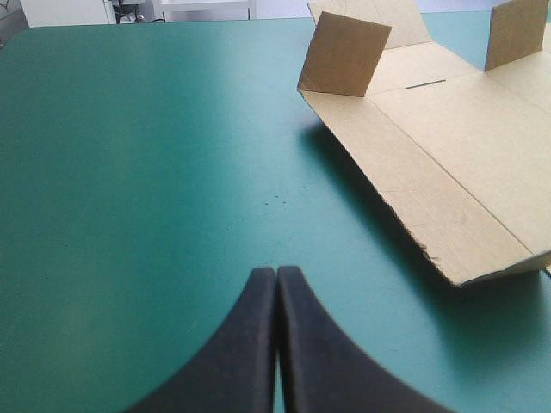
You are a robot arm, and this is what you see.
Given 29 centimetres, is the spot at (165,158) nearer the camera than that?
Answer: no
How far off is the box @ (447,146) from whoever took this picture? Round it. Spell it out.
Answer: forty-three centimetres
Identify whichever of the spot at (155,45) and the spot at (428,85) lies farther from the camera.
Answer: the spot at (155,45)
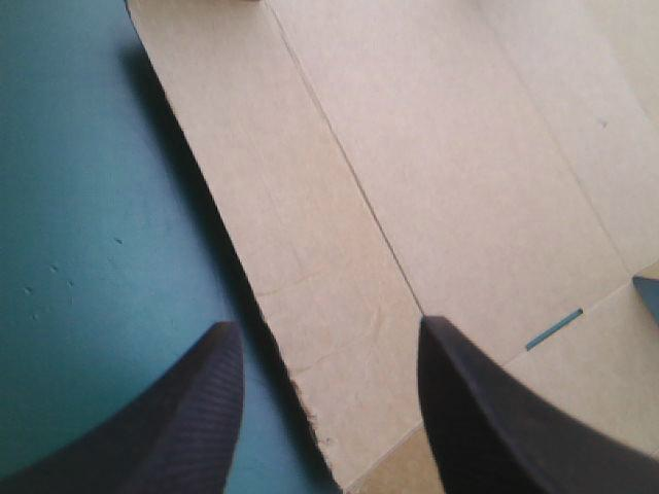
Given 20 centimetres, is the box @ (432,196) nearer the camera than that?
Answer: no
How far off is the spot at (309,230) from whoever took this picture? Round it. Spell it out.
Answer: twenty-eight centimetres
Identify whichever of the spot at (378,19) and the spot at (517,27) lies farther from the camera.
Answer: the spot at (517,27)
